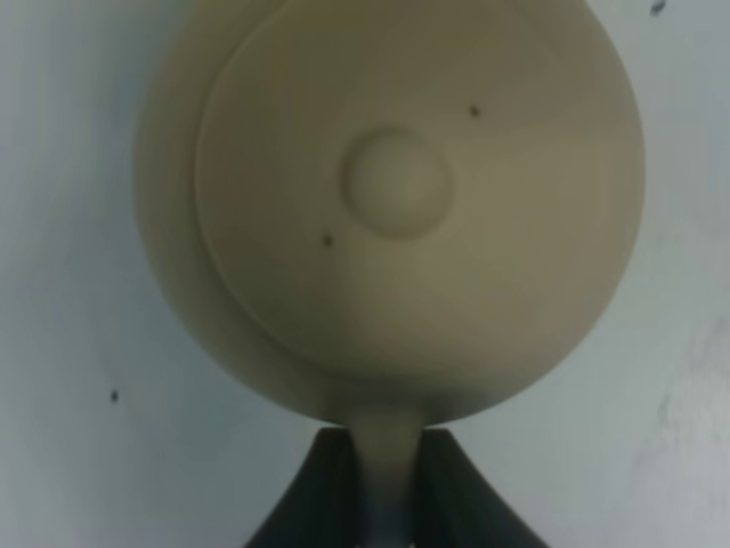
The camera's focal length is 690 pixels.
How far does the camera sit from the surface at <667, 24>? Use m. A rough figure will do. Answer in a sentence.
The estimated depth of the surface at <667, 24> from the camera is 0.23 m.
What's the straight distance from the surface at <5, 114> over to the surface at <667, 24>? Use m. A rough figure will do. Answer in a sentence.
In the real scene, the surface at <5, 114> and the surface at <667, 24> are separated by 0.22 m, point to point.
Find the depth of the surface at <688, 119>. Use m. A rough figure will do. Answer in a sentence.
The surface at <688, 119> has a depth from the camera of 0.23 m.
